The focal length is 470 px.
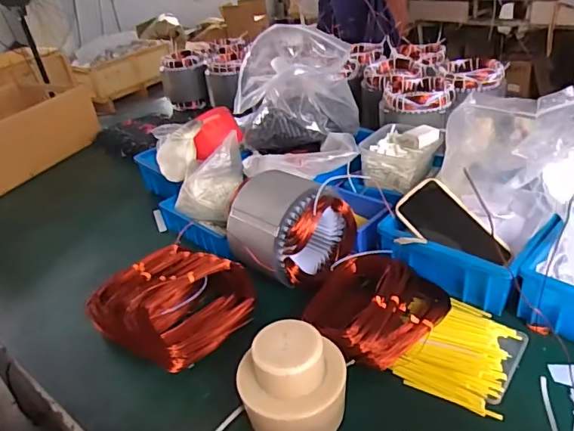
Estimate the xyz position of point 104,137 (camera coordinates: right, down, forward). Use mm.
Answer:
(-543, -233, 1409)

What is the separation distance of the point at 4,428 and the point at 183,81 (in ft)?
4.006

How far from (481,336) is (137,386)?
1.446 ft

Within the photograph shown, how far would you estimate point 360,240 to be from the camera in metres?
0.767

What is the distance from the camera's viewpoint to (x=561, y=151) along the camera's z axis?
63.6 centimetres

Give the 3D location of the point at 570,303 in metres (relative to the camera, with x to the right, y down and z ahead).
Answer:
(0.342, 0.106, 0.571)

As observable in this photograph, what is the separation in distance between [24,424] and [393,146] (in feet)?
4.547

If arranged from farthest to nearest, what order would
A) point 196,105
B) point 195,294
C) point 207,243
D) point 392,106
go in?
point 196,105
point 392,106
point 207,243
point 195,294

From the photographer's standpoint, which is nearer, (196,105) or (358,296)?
(358,296)

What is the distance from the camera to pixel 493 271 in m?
0.618

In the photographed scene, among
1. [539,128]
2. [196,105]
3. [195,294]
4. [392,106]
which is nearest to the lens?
[539,128]

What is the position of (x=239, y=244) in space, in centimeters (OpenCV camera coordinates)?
(-6.9, 4.3, 69.3)

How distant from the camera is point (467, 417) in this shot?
0.528 m

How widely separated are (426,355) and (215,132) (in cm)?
61.6

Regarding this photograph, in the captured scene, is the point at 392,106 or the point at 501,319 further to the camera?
the point at 392,106

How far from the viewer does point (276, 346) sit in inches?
18.85

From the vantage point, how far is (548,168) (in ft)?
2.290

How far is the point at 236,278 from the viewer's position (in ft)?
2.382

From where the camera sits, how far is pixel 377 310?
613 millimetres

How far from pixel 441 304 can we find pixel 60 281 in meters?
0.729

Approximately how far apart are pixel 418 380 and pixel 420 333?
0.061 m

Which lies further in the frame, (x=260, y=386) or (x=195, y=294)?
(x=195, y=294)

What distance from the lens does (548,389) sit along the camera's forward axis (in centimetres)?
54.5
